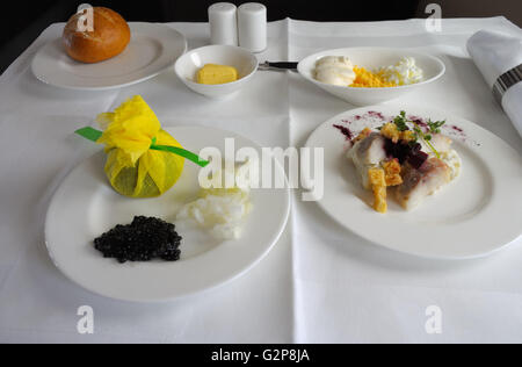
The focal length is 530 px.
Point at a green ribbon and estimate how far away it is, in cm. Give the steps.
Pixel: (159, 148)
Edges: (77, 130), (208, 162)
Apparent size = √((208 − 77)² + (162 − 130)²) = 135 px
Real size ≈ 11.9 cm
Depth = focal length × real size / apparent size = 530 × 11.9 / 135 = 46.7 cm
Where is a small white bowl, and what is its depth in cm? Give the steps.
Pixel: (371, 64)
Edges: (302, 74), (444, 70)
Apparent size = √((444 − 302)² + (74 − 70)²) = 142 px
Real size ≈ 16.6 cm
Depth = focal length × real size / apparent size = 530 × 16.6 / 142 = 62.0 cm
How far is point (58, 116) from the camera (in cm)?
57.8
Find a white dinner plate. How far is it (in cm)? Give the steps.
Pixel: (196, 247)
Edges: (45, 236), (287, 220)
Apparent size = √((287 − 45)² + (236 − 220)²) = 243 px
Real size ≈ 19.0 cm
Depth = focal length × real size / apparent size = 530 × 19.0 / 243 = 41.4 cm
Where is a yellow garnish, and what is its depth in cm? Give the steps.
Pixel: (137, 151)
Edges: (121, 106), (156, 195)
Apparent size = √((156 − 121)² + (195 − 106)²) = 96 px
Real size ≈ 8.2 cm
Depth = focal length × real size / apparent size = 530 × 8.2 / 96 = 45.3 cm
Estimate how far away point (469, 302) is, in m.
0.395
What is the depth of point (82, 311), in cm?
38.9
